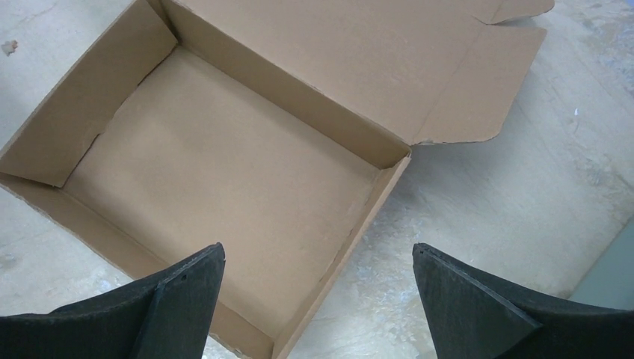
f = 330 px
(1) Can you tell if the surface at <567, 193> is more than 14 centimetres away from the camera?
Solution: yes
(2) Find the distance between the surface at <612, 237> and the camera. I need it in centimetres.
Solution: about 30.2 centimetres
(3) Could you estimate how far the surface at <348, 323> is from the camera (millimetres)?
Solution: about 281 millimetres
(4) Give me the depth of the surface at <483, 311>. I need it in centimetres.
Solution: about 8.5 centimetres
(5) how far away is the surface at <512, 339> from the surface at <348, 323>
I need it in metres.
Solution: about 0.227 metres
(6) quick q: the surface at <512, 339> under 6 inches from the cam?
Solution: yes
